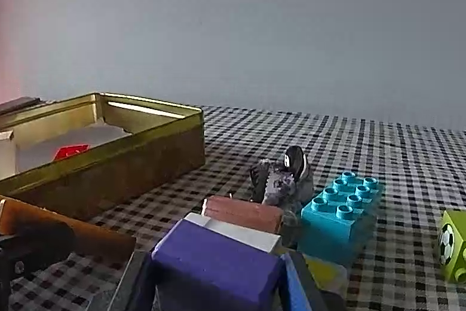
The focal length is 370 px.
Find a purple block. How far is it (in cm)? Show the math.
Pixel: (215, 281)
Opposite edges: (153, 260), (270, 306)
Span in the image = √((270 − 153)² + (306 − 260)²) = 126 px
Real span ≈ 3.7 cm
Depth = focal length × real span / span in the image = 370 × 3.7 / 126 = 10.9 cm
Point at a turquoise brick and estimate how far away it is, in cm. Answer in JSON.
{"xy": [337, 219], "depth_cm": 18.6}
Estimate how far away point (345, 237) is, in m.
0.18
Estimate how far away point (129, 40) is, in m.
0.61
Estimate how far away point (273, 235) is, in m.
0.16
